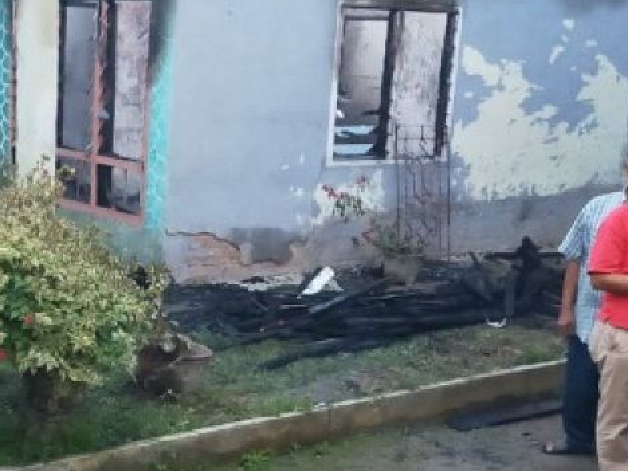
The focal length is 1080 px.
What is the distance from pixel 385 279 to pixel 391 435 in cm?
308

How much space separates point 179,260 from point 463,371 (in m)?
2.77

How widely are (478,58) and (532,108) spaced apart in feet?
3.34

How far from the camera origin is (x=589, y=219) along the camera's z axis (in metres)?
6.55

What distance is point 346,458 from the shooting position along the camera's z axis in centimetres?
672

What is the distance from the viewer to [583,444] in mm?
7057

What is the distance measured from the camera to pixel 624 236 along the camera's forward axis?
579 cm

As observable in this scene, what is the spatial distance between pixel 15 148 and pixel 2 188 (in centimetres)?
384

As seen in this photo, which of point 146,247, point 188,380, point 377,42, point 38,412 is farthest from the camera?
point 377,42

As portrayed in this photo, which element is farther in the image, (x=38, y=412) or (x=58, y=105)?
(x=58, y=105)

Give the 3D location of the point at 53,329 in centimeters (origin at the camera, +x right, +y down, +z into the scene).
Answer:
(-134, 49, 544)

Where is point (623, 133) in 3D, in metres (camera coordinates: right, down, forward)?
(3.47, -1.15, 13.16)

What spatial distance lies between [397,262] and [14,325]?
5380 millimetres

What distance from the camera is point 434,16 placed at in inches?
446

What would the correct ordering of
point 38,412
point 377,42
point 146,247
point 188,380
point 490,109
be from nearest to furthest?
point 38,412, point 188,380, point 146,247, point 490,109, point 377,42

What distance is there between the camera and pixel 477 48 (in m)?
11.4

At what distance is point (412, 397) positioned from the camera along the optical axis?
7.39m

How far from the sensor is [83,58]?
1271 cm

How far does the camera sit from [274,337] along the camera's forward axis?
8.52 metres

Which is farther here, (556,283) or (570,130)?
(570,130)

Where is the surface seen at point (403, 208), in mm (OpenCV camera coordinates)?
(865, -263, 11133)

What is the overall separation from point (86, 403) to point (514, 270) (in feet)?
16.0

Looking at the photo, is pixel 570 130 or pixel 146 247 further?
pixel 570 130
